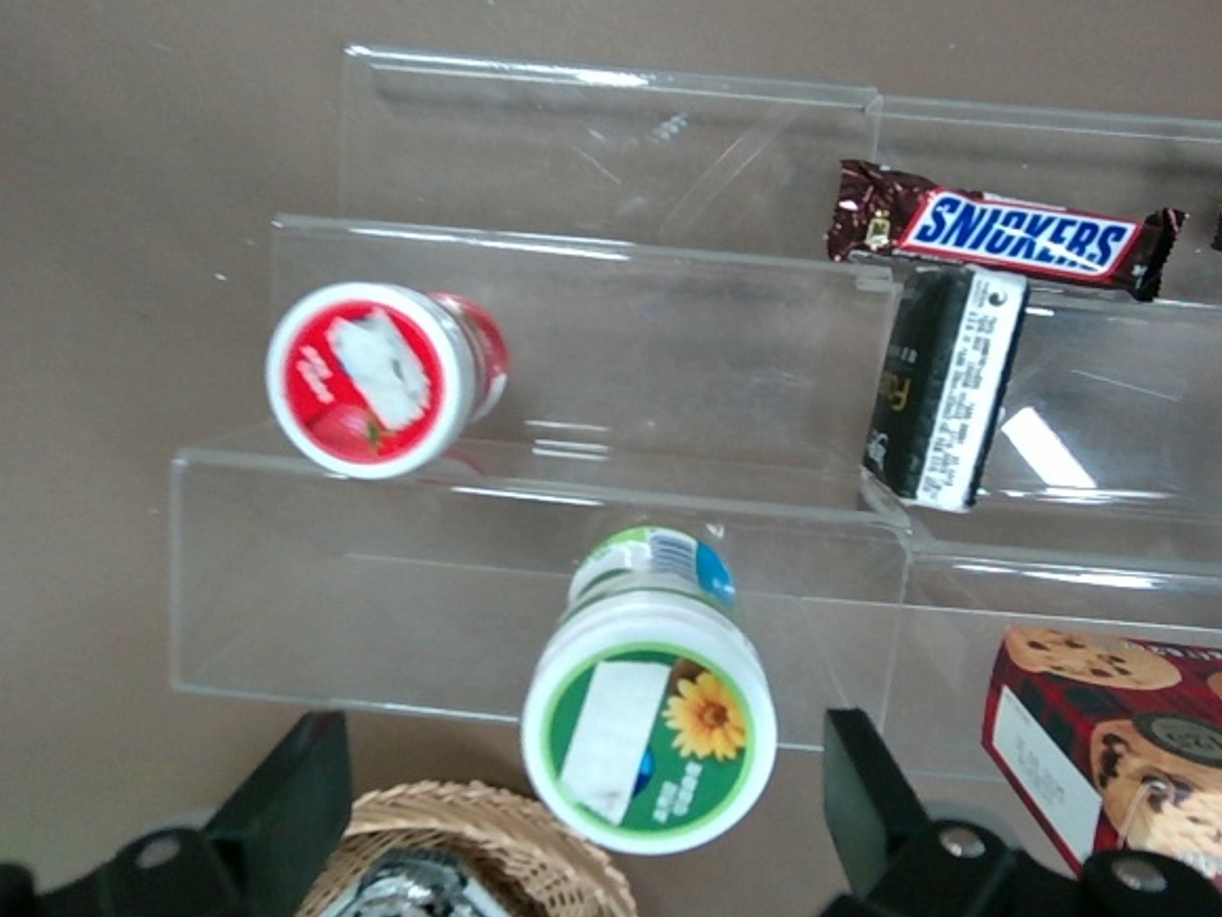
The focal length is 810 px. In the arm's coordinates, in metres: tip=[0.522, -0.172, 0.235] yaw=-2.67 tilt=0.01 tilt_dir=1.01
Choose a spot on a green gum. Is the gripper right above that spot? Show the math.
Green gum: at (650, 735)
Spot straight below the gripper: (595, 684)
Offset right in the picture ~ 0.012 m
Offset up in the picture ~ -0.012 m
Picture right, in the arm's axes = (cos(yaw), sin(yaw)) = (cos(-2.67), sin(-2.67)) = (-0.891, -0.454)
Picture up, in the arm's axes = (-sin(yaw), cos(yaw)) = (0.454, -0.891)
Move = offset right * picture right + offset up * picture up = 0.012 * (-0.891, -0.454) + (-0.012) * (0.454, -0.891) = (-0.016, 0.005) m
New position = tip + move = (0.522, -0.172) + (-0.016, 0.005) = (0.506, -0.167) m
Distance to move = sqrt((-0.016)**2 + 0.005**2) = 0.017 m
Lined up (within 0.02 m)? 0.017 < 0.02, so yes
